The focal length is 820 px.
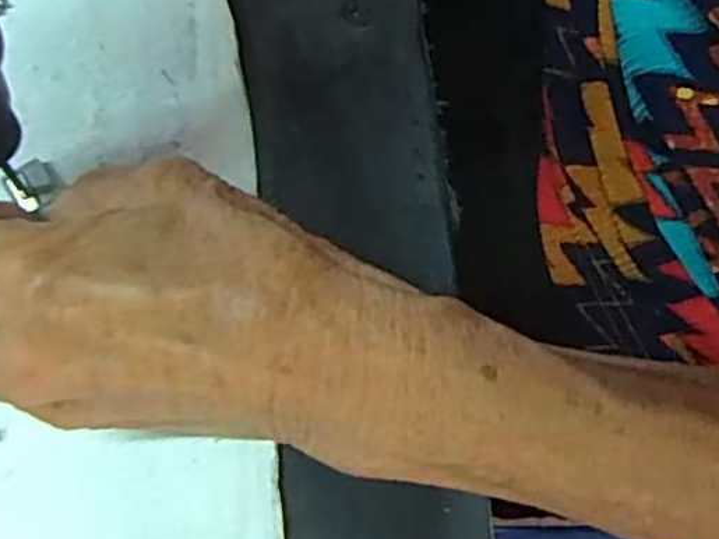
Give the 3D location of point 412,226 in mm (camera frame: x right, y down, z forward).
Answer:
(15, -12, 230)

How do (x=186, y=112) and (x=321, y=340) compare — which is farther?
(x=186, y=112)

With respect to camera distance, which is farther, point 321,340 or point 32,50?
point 32,50

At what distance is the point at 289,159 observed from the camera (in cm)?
23.2

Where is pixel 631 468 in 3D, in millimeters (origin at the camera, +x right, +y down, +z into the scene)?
(61, 45, 186)

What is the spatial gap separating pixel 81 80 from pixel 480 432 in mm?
161

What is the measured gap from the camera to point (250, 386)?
174 millimetres

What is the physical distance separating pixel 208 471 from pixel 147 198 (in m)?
0.076

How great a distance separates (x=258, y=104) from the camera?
23.4 centimetres

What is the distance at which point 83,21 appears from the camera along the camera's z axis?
25.3cm

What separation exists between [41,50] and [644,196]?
8.12 inches

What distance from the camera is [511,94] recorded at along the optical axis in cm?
38.4

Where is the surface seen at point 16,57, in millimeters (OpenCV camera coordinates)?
(-106, -65, 250)

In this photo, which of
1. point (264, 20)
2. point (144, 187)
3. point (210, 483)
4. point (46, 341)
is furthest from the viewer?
point (264, 20)

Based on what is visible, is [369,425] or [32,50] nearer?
[369,425]

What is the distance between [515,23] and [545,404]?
0.805ft

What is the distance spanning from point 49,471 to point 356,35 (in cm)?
15.2

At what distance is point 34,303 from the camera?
0.545ft

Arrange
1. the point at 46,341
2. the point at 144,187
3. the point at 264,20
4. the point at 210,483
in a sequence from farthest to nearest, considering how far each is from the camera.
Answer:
the point at 264,20 > the point at 210,483 > the point at 144,187 > the point at 46,341

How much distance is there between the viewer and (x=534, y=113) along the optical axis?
0.383 m

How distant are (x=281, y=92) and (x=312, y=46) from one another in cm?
1.7

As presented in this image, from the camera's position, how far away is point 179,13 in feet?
0.829

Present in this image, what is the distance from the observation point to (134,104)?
9.74 inches
